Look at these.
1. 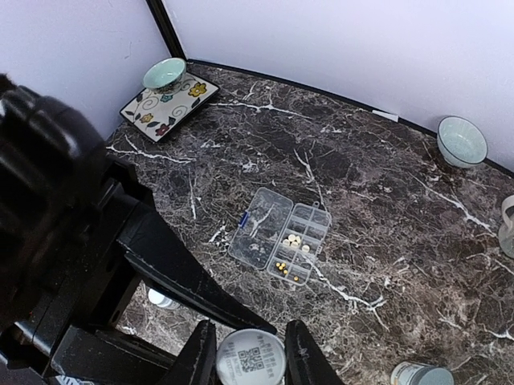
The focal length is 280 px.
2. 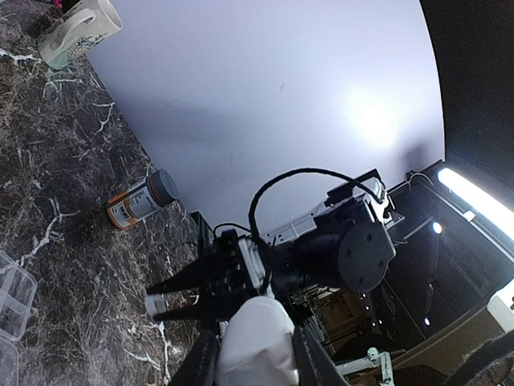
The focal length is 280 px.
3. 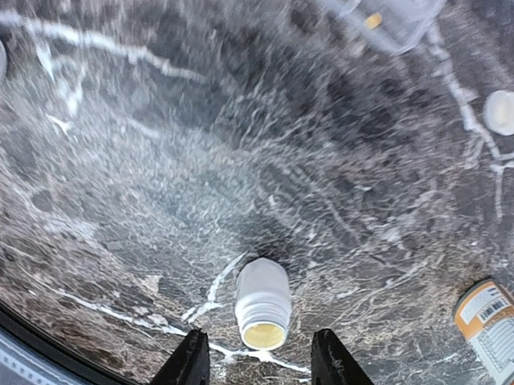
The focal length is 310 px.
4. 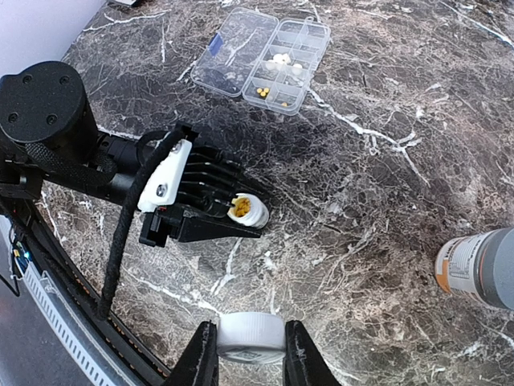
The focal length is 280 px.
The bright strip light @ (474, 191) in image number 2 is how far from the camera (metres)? 0.638 m
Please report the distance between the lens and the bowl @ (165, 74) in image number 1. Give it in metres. 0.649 m
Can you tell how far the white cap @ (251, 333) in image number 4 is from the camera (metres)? 0.080 m
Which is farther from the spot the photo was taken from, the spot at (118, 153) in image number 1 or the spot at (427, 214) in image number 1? the spot at (118, 153) in image number 1
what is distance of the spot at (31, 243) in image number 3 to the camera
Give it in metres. 0.164 m
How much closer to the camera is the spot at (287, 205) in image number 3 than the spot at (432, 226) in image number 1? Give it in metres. 0.241 m
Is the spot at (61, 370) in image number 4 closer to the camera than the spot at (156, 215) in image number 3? no
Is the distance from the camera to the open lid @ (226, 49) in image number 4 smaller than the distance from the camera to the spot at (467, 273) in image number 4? no
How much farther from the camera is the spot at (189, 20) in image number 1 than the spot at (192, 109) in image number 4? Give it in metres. 0.313 m
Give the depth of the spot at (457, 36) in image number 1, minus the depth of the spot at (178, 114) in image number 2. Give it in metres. -0.387 m
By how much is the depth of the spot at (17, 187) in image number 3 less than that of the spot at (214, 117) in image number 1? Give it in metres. 0.463 m
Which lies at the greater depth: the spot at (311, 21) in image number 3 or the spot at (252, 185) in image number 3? the spot at (252, 185) in image number 3
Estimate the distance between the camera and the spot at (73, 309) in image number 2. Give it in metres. 0.232 m
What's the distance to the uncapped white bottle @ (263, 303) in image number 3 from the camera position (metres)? 0.141 m
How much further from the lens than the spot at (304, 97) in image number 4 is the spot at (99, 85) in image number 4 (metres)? 0.127 m
